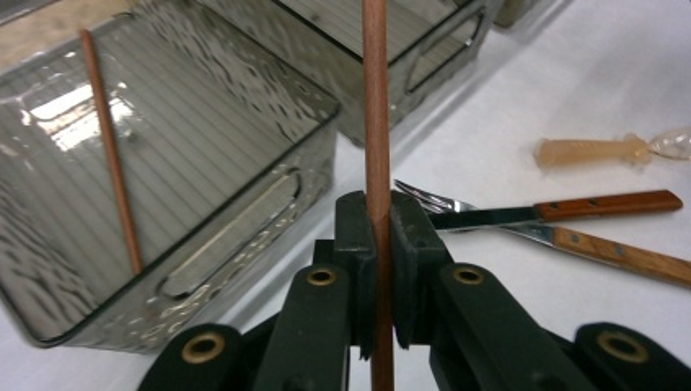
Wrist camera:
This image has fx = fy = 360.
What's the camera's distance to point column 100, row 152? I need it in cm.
The camera is 24.0 cm from point column 100, row 152.

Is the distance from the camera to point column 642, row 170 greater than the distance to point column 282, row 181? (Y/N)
Y

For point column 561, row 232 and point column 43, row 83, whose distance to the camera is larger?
Looks like point column 43, row 83.

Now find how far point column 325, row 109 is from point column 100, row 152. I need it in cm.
Looks like 16.7 cm.

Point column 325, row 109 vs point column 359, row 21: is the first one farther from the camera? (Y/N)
N

